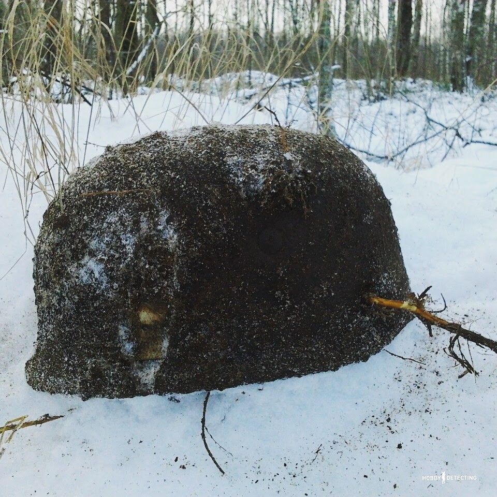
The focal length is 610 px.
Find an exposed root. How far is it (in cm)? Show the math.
Pixel: (204, 434)
Edges: (206, 393), (222, 474)
Span in pixels = sqrt((222 - 206)^2 + (474 - 393)^2) = 83 px
Actual span: about 5.8 cm
Distance = focal length * actual span / span in pixels = 610 * 5.8 / 83 = 42.6 cm
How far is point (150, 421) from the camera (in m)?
0.44
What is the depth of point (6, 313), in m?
0.55
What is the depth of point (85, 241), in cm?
44.5
